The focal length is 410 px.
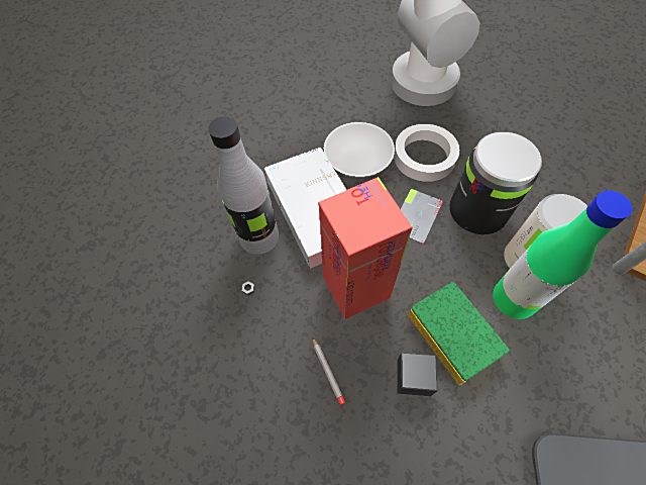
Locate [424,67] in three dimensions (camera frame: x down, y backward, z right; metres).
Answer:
(-0.303, -0.707, 0.176)

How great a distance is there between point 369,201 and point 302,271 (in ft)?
0.69

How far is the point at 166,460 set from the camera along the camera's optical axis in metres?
0.48

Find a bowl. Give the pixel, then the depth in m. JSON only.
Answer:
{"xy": [358, 150], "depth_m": 0.700}

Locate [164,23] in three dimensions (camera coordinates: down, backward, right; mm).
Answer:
(-480, -895, -349)

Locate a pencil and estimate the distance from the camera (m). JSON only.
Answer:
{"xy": [328, 373], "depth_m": 0.518}

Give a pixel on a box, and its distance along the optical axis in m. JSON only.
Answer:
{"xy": [361, 246], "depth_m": 0.395}

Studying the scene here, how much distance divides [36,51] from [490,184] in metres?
0.94

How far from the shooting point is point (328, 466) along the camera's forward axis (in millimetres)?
475

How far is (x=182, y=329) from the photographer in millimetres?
559

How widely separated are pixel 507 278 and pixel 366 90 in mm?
446

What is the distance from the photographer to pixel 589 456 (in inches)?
18.25

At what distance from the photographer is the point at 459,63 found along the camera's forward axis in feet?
2.64

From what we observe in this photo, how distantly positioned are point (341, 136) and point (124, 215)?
37.9 cm

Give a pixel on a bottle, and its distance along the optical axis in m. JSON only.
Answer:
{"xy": [558, 257], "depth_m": 0.424}

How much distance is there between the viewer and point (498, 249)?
1.985 feet

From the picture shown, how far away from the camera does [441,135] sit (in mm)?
686

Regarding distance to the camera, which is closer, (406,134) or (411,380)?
(411,380)

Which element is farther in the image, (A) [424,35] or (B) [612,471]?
(A) [424,35]

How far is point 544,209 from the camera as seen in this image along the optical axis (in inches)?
19.39

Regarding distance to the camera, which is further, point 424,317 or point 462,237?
point 462,237
